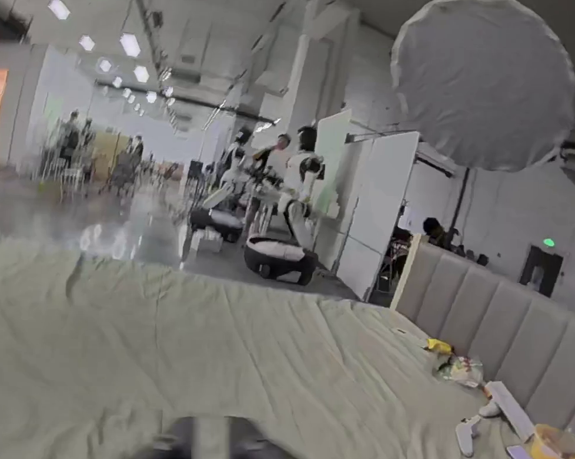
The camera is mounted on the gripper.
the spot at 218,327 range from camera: 75.6 centimeters
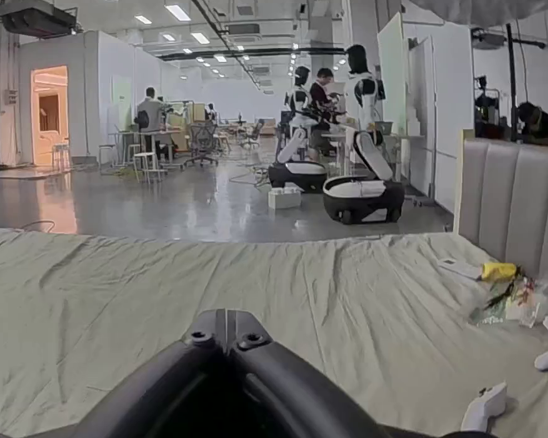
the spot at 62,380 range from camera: 49.0 centimeters
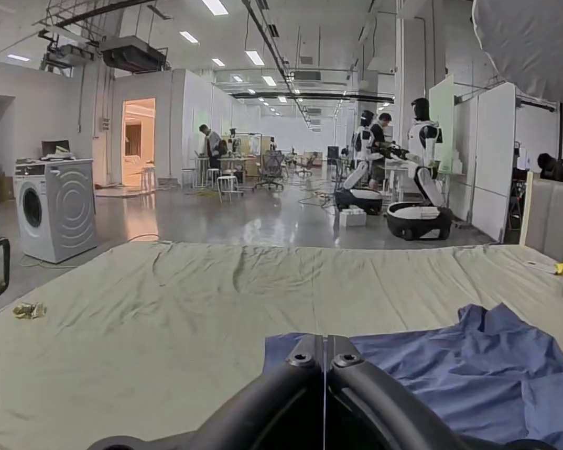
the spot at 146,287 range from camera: 85.5 centimeters
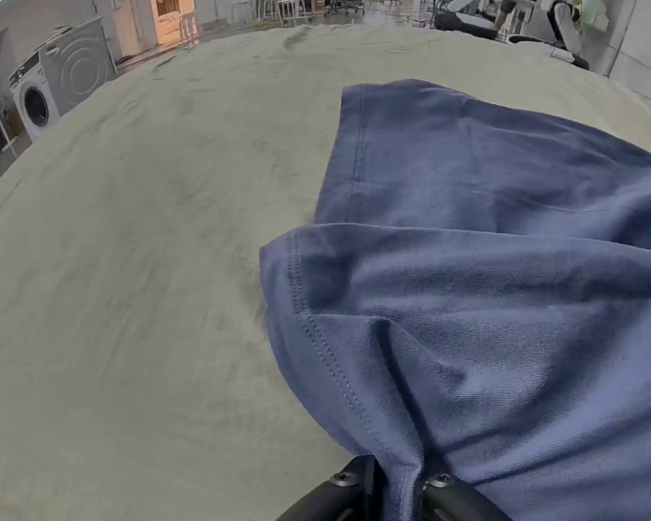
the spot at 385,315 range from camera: 11.9 centimeters
